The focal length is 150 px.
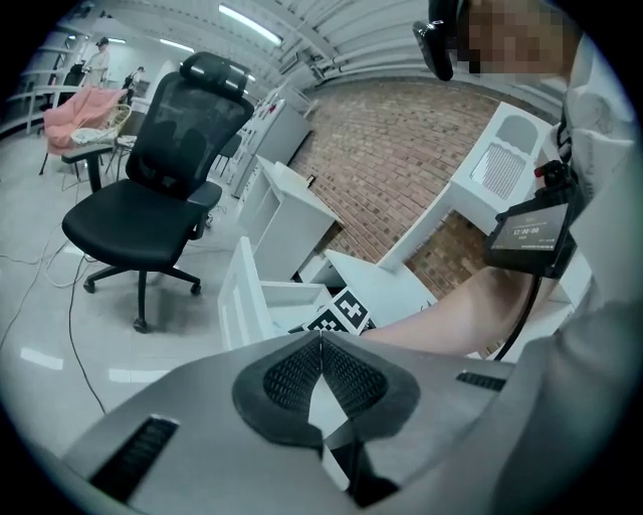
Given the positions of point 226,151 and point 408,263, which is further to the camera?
point 226,151

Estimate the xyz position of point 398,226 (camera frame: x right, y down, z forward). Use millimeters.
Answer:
(525, -204, 944)

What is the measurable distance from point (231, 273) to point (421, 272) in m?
0.93

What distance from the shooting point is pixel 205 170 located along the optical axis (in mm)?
551

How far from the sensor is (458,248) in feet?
2.19

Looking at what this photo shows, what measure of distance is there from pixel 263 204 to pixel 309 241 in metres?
0.46

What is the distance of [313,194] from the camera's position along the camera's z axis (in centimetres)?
148.2

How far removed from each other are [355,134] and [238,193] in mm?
1778

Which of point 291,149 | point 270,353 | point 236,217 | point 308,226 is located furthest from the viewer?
point 291,149

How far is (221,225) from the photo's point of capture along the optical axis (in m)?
1.39

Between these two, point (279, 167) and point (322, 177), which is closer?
point (279, 167)

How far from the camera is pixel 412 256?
2.779 ft

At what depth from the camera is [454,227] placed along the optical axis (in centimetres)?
69.2

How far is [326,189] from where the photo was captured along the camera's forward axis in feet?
4.85

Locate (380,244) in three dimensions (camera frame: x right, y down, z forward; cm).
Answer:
(42.1, -8.6, 102.0)

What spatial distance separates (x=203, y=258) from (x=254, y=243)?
17.37 inches

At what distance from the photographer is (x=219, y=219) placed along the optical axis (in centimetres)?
143.6

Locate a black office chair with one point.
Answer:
[160,201]
